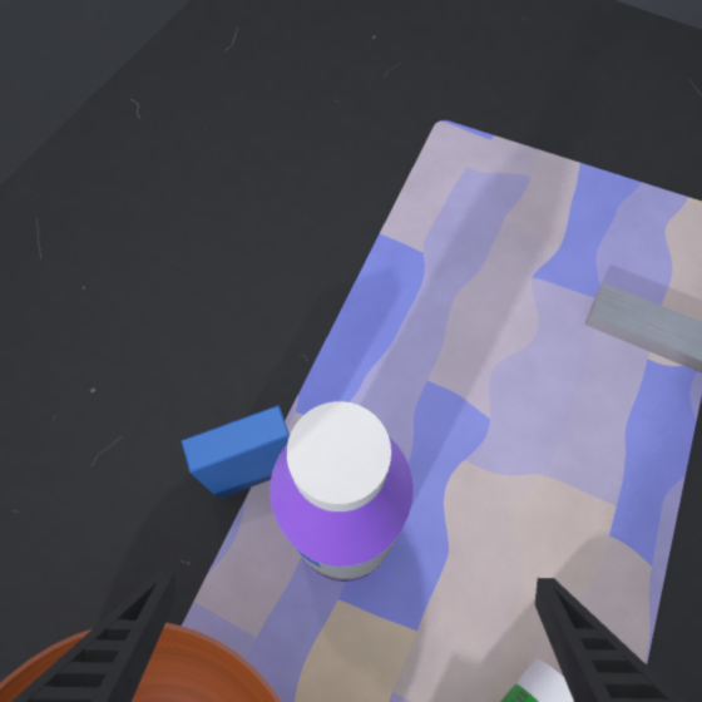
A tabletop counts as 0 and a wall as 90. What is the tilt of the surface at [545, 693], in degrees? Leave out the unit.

42

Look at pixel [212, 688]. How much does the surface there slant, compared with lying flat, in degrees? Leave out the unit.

45

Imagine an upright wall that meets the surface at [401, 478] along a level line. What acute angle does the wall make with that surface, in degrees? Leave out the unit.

22

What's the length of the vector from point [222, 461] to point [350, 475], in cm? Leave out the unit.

12.1

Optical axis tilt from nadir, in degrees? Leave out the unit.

24

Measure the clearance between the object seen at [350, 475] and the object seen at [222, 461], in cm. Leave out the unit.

1.6

